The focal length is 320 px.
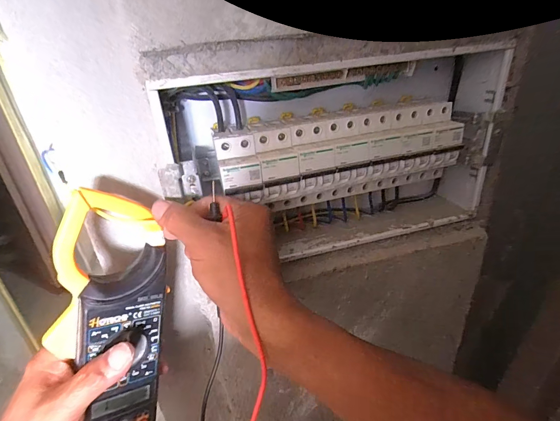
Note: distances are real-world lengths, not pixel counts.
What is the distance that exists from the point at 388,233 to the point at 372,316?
0.358 ft

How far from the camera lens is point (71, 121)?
0.26 meters

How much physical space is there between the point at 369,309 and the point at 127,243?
0.28 m

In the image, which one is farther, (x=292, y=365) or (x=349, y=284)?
(x=349, y=284)

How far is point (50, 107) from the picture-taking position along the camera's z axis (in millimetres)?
254

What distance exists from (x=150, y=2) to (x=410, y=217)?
1.145 feet

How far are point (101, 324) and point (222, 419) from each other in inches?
11.85

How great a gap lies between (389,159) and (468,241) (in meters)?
0.17

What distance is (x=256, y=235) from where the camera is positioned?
0.25 meters

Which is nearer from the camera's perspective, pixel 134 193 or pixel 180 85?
pixel 180 85

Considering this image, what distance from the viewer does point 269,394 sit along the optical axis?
41.6cm

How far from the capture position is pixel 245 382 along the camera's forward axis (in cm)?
38.8

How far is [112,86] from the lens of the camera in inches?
10.20

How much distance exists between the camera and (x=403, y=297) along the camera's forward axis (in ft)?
1.32

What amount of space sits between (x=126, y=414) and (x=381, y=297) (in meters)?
0.29

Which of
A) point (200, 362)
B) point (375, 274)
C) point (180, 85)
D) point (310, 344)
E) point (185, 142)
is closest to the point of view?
point (310, 344)

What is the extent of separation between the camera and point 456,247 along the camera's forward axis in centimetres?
39.4

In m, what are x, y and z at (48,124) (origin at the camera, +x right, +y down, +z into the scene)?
(-0.187, -0.069, 0.260)

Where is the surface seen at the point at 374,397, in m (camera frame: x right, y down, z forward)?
(0.063, 0.124, 0.216)

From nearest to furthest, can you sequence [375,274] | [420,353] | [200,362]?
[375,274] < [200,362] < [420,353]

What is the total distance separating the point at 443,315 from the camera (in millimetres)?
442

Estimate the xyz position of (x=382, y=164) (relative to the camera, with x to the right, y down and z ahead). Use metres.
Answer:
(0.103, -0.046, 0.324)

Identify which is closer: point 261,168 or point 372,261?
point 261,168
